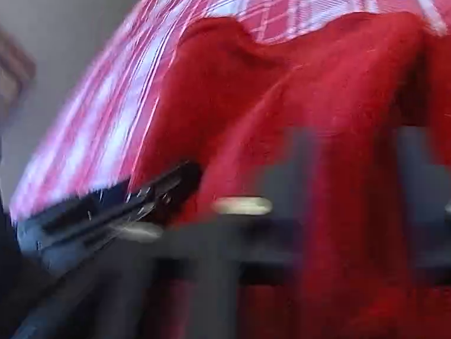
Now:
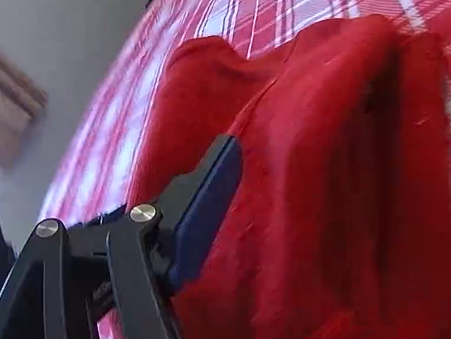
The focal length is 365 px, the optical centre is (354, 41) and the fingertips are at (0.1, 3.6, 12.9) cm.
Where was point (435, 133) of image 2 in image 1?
out of view
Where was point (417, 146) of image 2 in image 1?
[442, 138]
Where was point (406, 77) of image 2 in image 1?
[433, 75]
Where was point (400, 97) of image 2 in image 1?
[428, 93]
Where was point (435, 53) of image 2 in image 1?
out of view
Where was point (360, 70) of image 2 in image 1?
[394, 62]
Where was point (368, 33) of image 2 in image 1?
[399, 28]
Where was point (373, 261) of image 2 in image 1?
[403, 247]
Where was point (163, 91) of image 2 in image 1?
[171, 69]
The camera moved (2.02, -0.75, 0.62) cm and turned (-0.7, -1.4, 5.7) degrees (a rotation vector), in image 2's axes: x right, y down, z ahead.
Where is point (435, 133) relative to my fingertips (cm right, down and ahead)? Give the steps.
Same point in image 1: out of view, so can't triangulate
Estimated depth ≈ 15.2 cm
Right of the camera ≈ 3.5 cm
Down from the camera ≈ 4.0 cm
Offset = (right, down, depth) − fingertips = (3.5, 4.0, 15.2) − (0.1, 3.6, 12.9) = (3.4, 0.4, 2.3) cm
If I closed now, would that point be between the fingertips? no
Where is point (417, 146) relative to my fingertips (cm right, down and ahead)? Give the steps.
Same point in image 1: (442, 138)
Lens distortion: small
Without the rotation = (442, 138) rotated by (0.7, 1.4, -5.7) degrees = (460, 124)
Disparity in x = 460 − 417 = 43 px
Pixels from centre = 460 − 354 = 106 px
Depth = (focal length × move right − pixels from centre × move ahead) / disparity = (365 × 2.02 − 106 × 0.62) / 43 = (737.3 − 65.72) / 43 = 671.58 / 43 = 15.6 cm
Right of the camera ≈ 2.8 cm
Down from the camera ≈ 4.7 cm
Offset = (right, down, depth) − fingertips = (2.8, 4.7, 15.6) − (0.1, 3.6, 12.9) = (2.7, 1.1, 2.7) cm
If I closed now, would that point be between the fingertips? no
